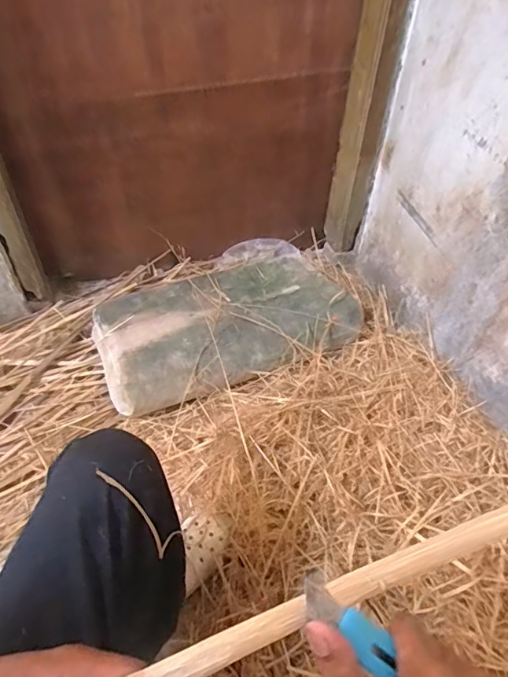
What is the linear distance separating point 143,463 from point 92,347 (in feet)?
2.393

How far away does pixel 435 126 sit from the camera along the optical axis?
3.116 feet

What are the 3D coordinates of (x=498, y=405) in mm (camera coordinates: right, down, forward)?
(448, 122, 920)

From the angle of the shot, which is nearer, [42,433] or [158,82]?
[42,433]

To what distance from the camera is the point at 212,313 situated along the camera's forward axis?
1.127 metres

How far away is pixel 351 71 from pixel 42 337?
945mm

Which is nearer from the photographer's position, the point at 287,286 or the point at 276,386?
the point at 276,386

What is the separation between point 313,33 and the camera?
1.048 m

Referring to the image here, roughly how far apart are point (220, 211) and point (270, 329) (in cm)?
43.4

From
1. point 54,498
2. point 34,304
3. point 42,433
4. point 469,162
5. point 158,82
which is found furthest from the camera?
point 34,304

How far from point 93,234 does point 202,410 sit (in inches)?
24.20

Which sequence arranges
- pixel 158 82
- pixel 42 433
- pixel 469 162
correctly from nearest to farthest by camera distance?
pixel 469 162
pixel 42 433
pixel 158 82

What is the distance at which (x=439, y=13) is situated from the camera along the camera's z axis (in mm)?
886

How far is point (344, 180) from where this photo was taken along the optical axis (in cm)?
124.5

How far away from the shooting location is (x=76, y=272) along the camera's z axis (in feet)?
4.437

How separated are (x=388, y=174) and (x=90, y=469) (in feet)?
3.215

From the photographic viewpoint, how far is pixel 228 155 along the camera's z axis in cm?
119.7

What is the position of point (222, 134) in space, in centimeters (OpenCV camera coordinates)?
(-7.9, -49.9, 114.7)

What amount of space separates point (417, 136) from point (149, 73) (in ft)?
2.037

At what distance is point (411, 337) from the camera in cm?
113.5

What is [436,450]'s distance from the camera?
881 millimetres

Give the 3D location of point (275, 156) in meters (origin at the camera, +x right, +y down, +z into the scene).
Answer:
(0.051, -0.471, 1.223)
